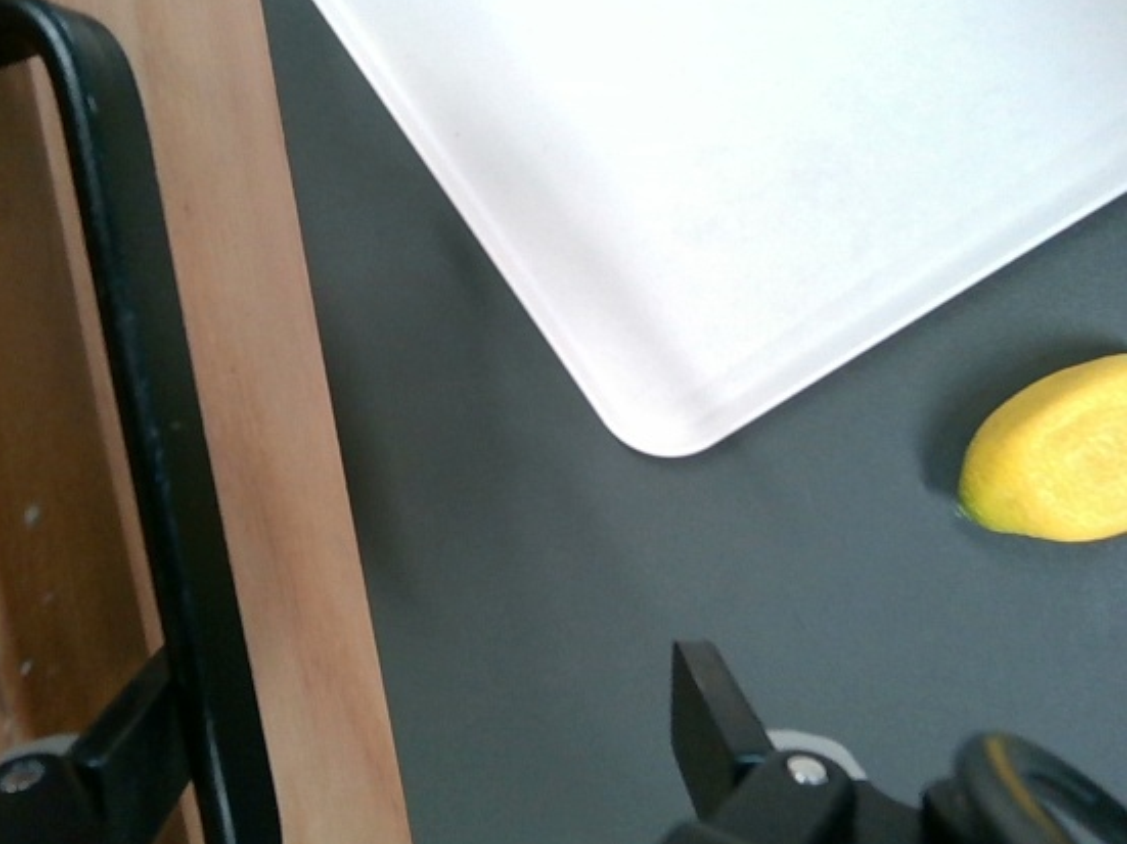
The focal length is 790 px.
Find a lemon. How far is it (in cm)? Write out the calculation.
Location: (1048, 456)
Edges: (1043, 379), (1043, 536)
Size in pixels = 536 − 379 = 157 px
Physical size ≈ 5.7 cm
Distance from the camera = focal length × physical size / size in pixels = 790 × 5.7 / 157 = 28.7 cm
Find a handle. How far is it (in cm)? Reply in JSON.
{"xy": [3, 27], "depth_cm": 12.4}
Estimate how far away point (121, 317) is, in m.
0.12
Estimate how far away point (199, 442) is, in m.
0.13
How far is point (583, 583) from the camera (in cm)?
38.7
